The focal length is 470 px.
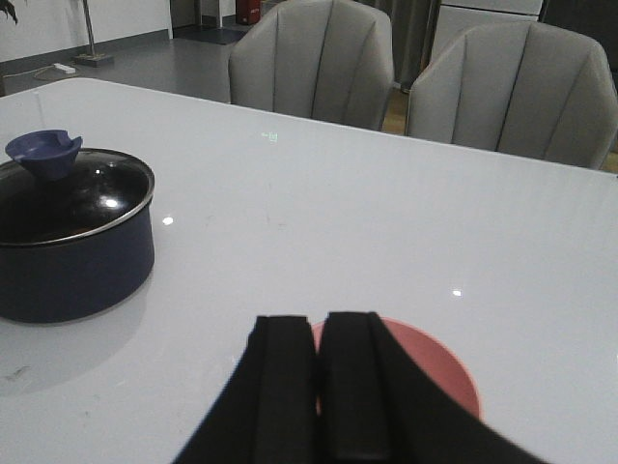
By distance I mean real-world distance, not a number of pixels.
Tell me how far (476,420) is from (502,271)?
1.649ft

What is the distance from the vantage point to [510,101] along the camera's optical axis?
1233 mm

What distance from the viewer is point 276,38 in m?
1.394

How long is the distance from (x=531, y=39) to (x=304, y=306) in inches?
42.08

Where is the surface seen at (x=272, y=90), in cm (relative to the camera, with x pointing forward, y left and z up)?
(143.7, 10.2, 39.3)

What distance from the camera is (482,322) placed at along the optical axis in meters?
0.462

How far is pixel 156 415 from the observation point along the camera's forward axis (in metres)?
0.353

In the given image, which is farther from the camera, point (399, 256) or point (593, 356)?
point (399, 256)

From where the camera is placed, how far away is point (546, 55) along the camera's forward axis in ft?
3.850

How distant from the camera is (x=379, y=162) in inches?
30.65

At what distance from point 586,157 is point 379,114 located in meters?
0.498

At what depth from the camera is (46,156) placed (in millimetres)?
413

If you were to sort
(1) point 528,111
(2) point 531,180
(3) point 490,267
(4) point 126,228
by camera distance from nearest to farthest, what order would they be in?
(4) point 126,228
(3) point 490,267
(2) point 531,180
(1) point 528,111

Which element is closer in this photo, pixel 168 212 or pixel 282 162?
pixel 168 212

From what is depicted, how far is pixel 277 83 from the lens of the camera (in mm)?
1431

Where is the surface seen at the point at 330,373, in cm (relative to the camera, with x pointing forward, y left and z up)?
(9.0, -0.5, -2.9)

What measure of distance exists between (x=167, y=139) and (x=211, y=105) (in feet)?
0.637

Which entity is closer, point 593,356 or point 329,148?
point 593,356

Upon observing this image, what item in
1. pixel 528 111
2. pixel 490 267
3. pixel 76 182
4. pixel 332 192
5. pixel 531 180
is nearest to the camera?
pixel 76 182

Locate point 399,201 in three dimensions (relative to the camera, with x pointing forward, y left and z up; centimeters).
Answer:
(66.7, -13.0, 2.7)

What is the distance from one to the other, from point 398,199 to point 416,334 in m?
0.336

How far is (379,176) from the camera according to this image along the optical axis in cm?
73.5

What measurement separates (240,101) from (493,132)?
71.7 centimetres
